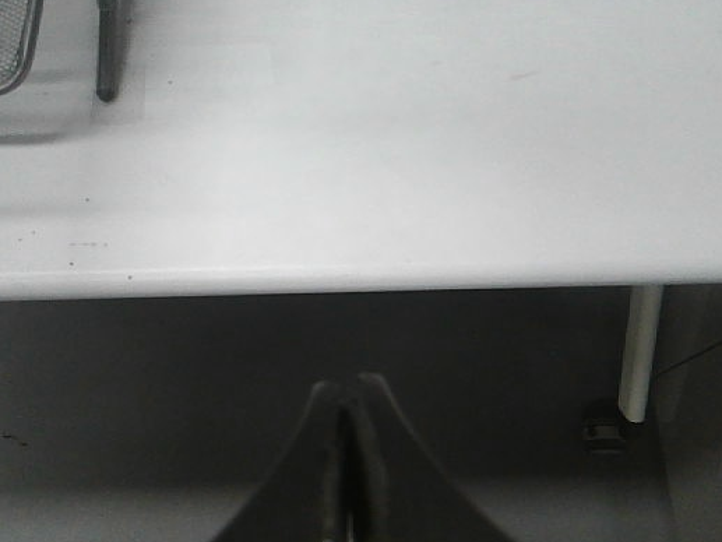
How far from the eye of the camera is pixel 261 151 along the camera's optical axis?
0.388 metres

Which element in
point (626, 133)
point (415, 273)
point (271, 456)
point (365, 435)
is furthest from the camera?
point (271, 456)

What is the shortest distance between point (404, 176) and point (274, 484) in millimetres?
314

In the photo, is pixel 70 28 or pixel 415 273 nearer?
pixel 415 273

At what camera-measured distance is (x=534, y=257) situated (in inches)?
14.49

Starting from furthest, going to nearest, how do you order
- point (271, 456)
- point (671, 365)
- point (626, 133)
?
point (271, 456) > point (671, 365) > point (626, 133)

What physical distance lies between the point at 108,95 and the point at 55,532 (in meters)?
0.807

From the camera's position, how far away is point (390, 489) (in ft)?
0.259

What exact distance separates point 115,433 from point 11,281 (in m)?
0.729

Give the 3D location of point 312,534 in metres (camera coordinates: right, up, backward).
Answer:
(-0.005, -0.026, -0.070)

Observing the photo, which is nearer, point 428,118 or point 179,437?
point 428,118

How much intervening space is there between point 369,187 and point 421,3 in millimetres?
133

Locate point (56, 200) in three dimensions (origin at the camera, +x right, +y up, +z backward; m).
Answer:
(-0.167, 0.039, -0.374)

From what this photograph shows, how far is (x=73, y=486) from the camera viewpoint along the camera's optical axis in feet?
3.290

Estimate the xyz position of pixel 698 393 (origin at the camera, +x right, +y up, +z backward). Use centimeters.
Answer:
(39.2, -14.1, -82.2)

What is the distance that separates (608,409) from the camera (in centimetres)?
103.2

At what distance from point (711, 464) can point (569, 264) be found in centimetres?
57.7

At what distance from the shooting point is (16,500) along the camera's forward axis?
998 mm

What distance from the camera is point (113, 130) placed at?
0.390 m

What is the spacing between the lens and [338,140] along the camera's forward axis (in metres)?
0.391

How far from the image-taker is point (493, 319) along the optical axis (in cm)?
106.8

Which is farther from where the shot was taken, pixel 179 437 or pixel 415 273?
pixel 179 437

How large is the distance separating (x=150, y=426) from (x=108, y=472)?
8.5cm
